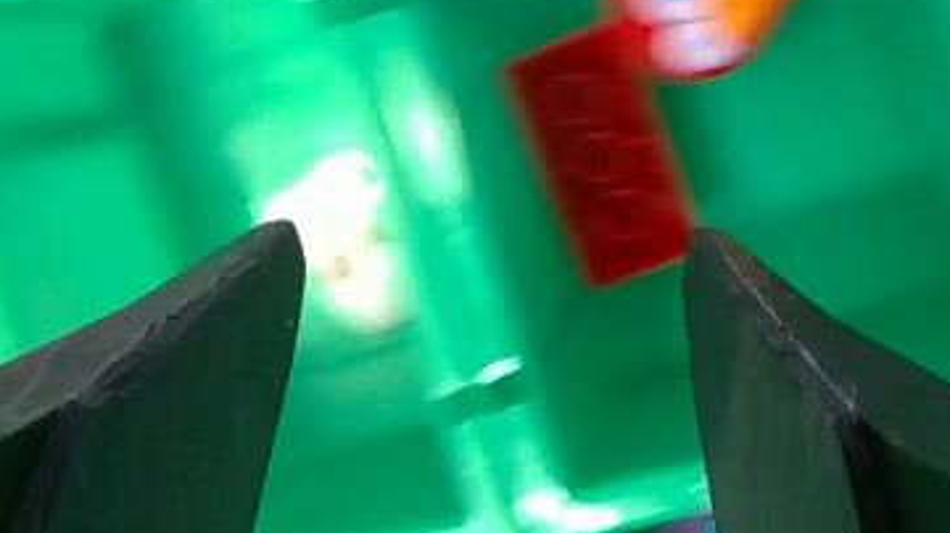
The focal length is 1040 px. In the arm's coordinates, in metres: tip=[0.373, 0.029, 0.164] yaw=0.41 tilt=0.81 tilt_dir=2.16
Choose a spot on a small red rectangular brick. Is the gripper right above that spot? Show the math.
Small red rectangular brick: pixel (602, 156)
Where the gripper would land: (597, 157)
Error right in the image ≈ 0.001 m
Error up in the image ≈ 0.000 m
Image right, in the arm's axes = (cos(yaw), sin(yaw)) = (cos(0.41), sin(0.41)) = (0.917, 0.399)
Image up, in the arm's axes = (-sin(yaw), cos(yaw)) = (-0.399, 0.917)
Move = error right × image right + error up × image up = 0.001 × (0.917, 0.399) + 0.000 × (-0.399, 0.917) = (0.001, 0.000) m
Goal = tip + move = (0.373, 0.029) + (0.001, 0.000) = (0.374, 0.029) m
Length of the move = √(0.001² + 0.000²) = 0.001 m
Lined up (within 0.02 m)? 0.001 < 0.02, so yes
